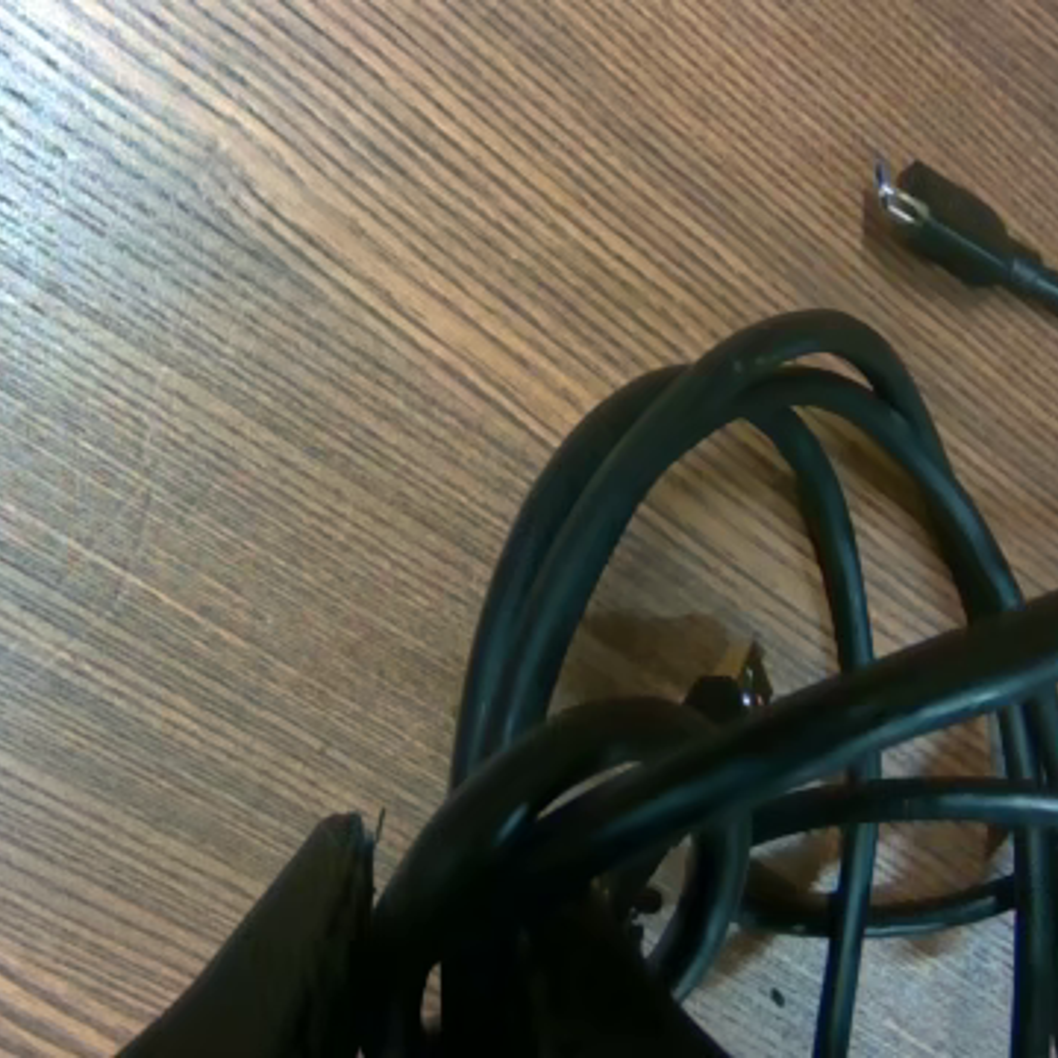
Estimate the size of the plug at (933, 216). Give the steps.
Physical size ≈ 3.0 cm
Edge pixels: (876, 182), (1017, 267)
Apparent size = √((1017 − 876)² + (267 − 182)²) = 165 px
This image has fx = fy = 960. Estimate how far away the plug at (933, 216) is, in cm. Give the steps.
Depth = focal length × physical size / apparent size = 960 × 3.0 / 165 = 17.5 cm
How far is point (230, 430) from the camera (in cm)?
15.4
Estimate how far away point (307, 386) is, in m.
0.155
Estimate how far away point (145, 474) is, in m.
0.153
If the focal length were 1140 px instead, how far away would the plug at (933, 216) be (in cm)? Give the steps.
Depth = focal length × physical size / apparent size = 1140 × 3.0 / 165 = 20.7 cm
